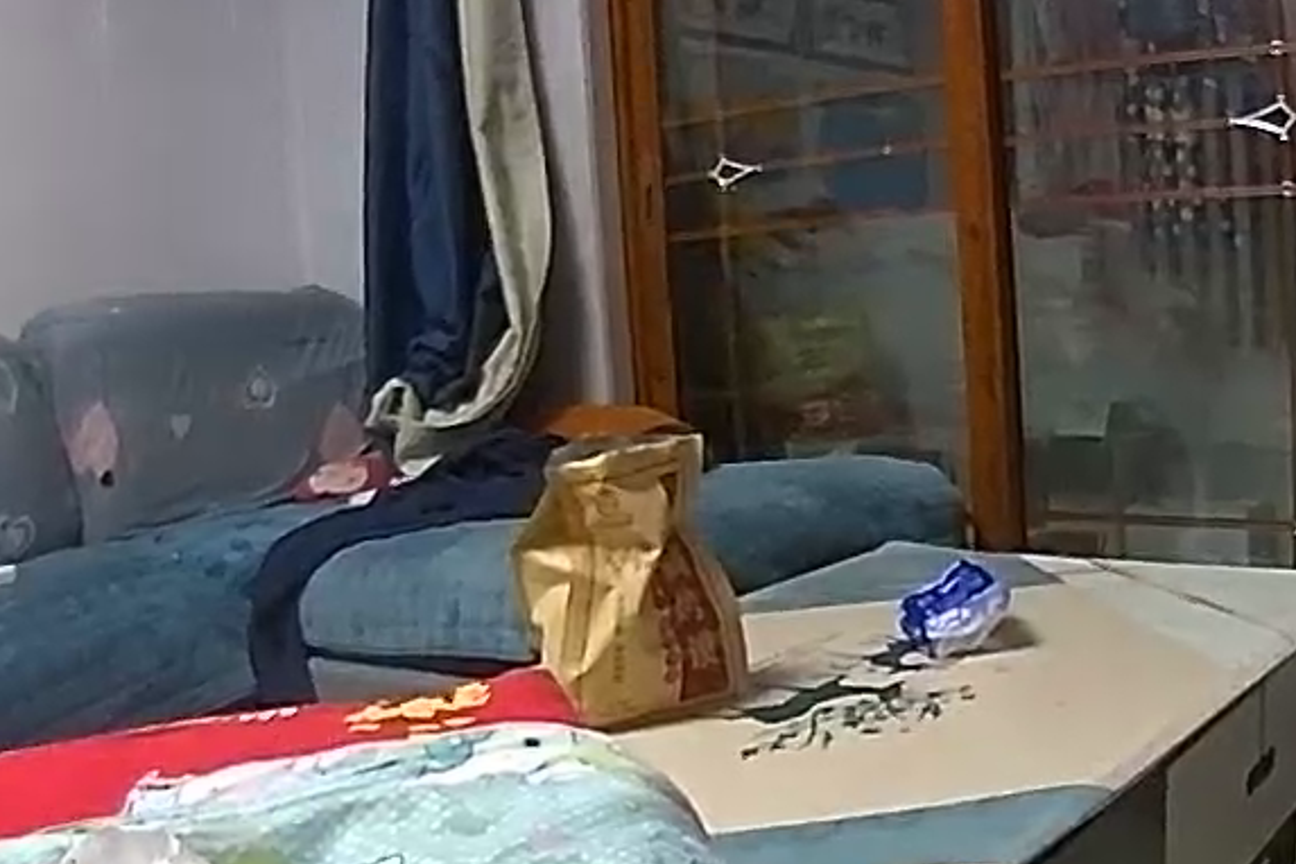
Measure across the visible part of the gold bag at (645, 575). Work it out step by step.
Actual span ≈ 17.4 cm
Endpoints: (522, 605), (713, 560)
Span in pixels = √((713 − 522)² + (605 − 560)²) = 196 px
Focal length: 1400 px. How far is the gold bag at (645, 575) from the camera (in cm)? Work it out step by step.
Depth = focal length × actual span / span in pixels = 1400 × 17.4 / 196 = 124.3 cm
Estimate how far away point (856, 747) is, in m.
1.121
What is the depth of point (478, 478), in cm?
244.5
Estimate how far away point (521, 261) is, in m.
2.735
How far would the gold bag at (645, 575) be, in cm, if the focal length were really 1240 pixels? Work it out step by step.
Depth = focal length × actual span / span in pixels = 1240 × 17.4 / 196 = 110.1 cm
